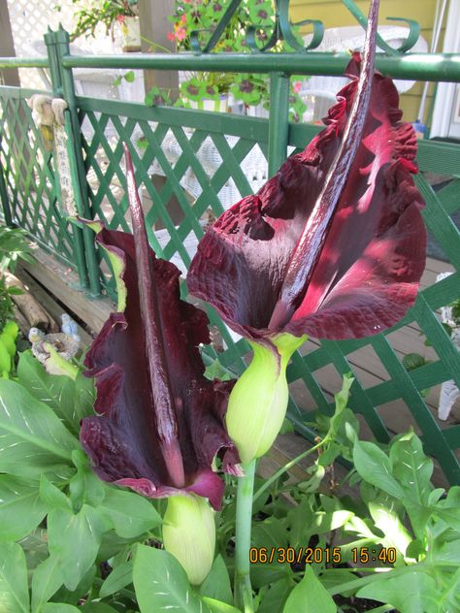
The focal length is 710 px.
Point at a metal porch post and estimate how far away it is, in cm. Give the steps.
Pixel: (77, 160)
Opposite edges: (59, 28), (96, 296)
Apparent size = sqrt((96 - 59)**2 + (296 - 28)**2) = 271 px
Physical size ~ 80.0 cm
Distance = focal length * physical size / apparent size = 710 * 80.0 / 271 = 209.6 cm
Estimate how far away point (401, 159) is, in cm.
94.7
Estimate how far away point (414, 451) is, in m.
1.133
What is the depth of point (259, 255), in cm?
103.0
